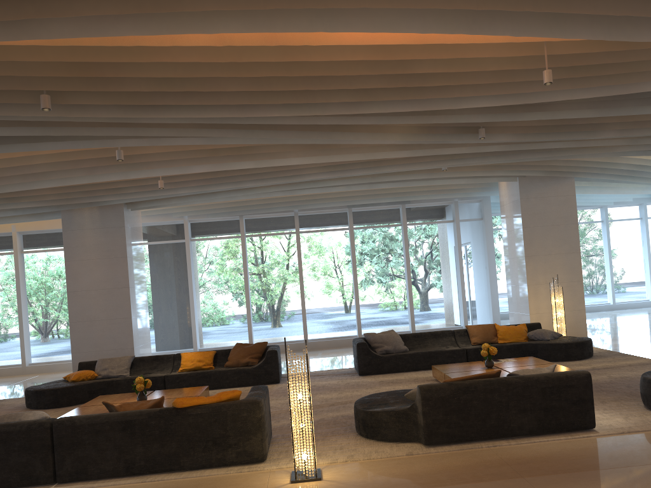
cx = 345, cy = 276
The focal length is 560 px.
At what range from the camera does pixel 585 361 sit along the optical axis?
928 cm

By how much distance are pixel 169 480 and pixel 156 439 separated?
0.39m

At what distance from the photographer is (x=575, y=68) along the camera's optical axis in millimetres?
6204

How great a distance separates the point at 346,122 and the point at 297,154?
2.03 metres

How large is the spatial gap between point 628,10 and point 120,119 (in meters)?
4.91

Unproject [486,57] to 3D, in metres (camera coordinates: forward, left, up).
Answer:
(6.02, -1.51, 2.34)

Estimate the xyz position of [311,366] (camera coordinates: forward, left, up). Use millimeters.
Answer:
(11212, 660, -1799)

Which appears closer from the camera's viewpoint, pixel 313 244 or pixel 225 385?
pixel 225 385

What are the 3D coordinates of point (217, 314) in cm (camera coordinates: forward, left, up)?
(1430, 324, -96)

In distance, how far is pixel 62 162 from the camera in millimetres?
8564

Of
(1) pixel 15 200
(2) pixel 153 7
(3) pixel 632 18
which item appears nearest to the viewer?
(2) pixel 153 7

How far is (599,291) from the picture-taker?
1901cm

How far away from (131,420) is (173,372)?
4742 mm

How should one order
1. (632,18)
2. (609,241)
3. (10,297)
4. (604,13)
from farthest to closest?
(609,241), (10,297), (632,18), (604,13)

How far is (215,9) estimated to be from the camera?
394cm

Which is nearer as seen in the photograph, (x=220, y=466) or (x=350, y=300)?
(x=220, y=466)

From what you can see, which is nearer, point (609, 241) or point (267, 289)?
point (267, 289)

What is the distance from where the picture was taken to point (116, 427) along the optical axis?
5.07 metres

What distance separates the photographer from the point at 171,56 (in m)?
5.35

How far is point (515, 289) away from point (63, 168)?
9.40m

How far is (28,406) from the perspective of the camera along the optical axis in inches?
350

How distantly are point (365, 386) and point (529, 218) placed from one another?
590 centimetres

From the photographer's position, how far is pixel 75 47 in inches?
204
